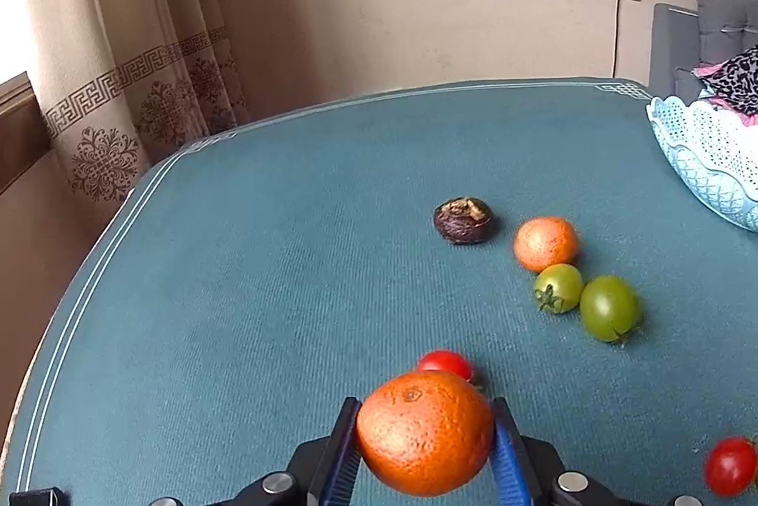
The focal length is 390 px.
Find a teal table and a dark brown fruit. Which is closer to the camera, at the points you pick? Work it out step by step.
Teal table: pixel (235, 340), depth ≈ 22.3 cm
Dark brown fruit: pixel (465, 220), depth ≈ 24.8 cm
Comparison: 22.3 < 24.8
Closer: teal table
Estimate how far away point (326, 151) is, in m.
0.384
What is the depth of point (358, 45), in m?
1.149
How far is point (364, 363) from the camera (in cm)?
20.7
